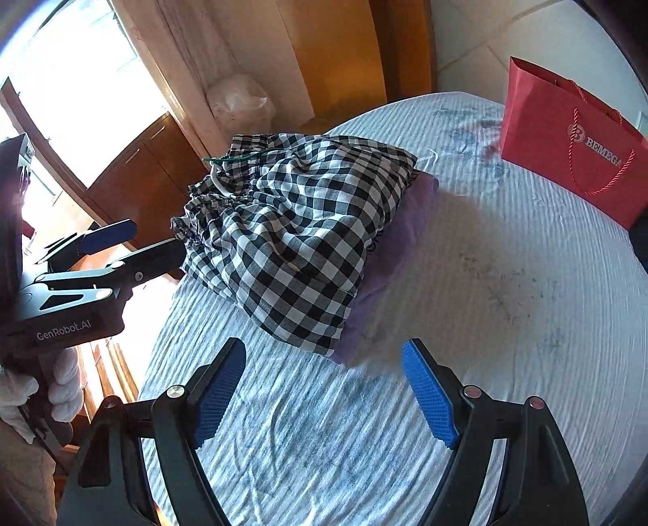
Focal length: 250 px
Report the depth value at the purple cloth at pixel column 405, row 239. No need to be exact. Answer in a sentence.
It's roughly 22 centimeters from the lens.
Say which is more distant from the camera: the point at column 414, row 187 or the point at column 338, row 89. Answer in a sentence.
It's the point at column 338, row 89.
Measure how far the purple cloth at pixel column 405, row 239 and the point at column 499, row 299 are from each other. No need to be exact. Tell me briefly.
Around 10 centimeters, point to point.
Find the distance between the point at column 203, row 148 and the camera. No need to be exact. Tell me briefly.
About 95 centimeters from the camera.
